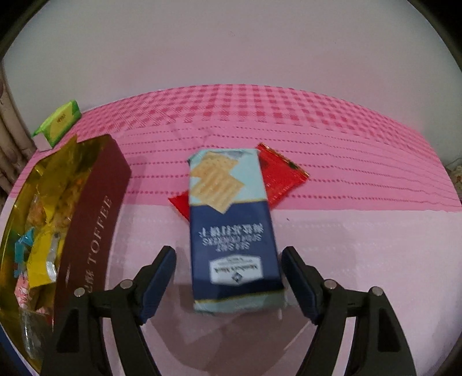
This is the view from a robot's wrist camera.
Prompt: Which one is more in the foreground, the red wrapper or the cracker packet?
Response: The cracker packet.

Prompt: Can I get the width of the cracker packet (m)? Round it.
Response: 0.05 meters.

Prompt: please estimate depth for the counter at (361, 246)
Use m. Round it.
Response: 0.12 meters.

